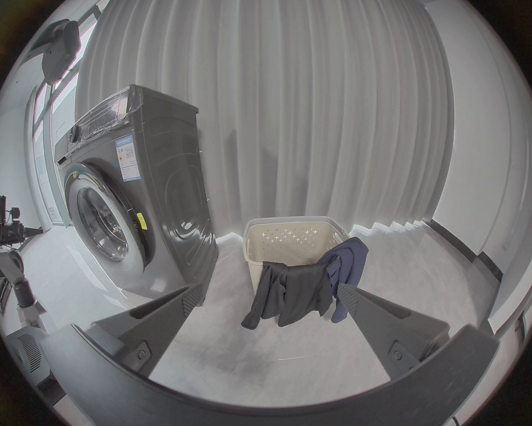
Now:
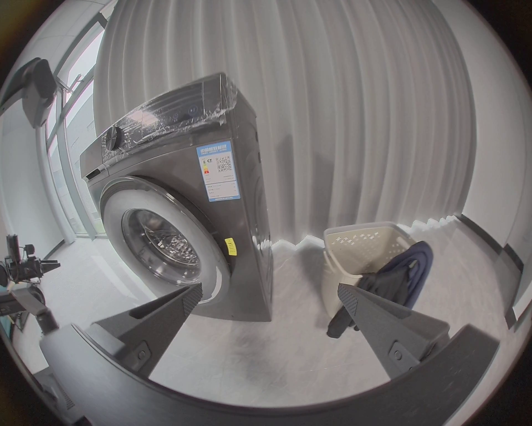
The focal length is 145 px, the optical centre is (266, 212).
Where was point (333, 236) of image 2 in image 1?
[259, 227]
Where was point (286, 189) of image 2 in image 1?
[232, 182]
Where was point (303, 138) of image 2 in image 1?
[250, 134]
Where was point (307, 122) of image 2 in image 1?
[256, 118]
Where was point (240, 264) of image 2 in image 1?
[152, 239]
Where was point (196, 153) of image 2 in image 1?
[115, 145]
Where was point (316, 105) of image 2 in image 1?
[264, 102]
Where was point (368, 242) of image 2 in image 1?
[303, 237]
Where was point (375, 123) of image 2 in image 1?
[328, 120]
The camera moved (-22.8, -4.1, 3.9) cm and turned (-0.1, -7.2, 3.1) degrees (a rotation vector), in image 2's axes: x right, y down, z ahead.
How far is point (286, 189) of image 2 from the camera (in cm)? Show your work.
Same point in image 1: (232, 182)
Lens distortion: small
Corrected for the turn = (232, 182) rotated by (0.1, 7.2, -3.1) degrees = (249, 184)
Disparity in x = 249 - 286 = -37 px
Pixels from centre = 249 - 266 = -17 px
Depth = (focal length · move right - pixels from centre · move ahead) / disparity = (145 · (-22.8) - (-17) · 3.9) / (-37) = (-3306 - (-66.3)) / (-37) = -3239.7 / (-37) = 87.6 cm
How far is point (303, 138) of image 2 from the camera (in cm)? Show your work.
Same point in image 1: (250, 134)
Lens distortion: too large to triangulate
Depth ≈ 74.4 cm
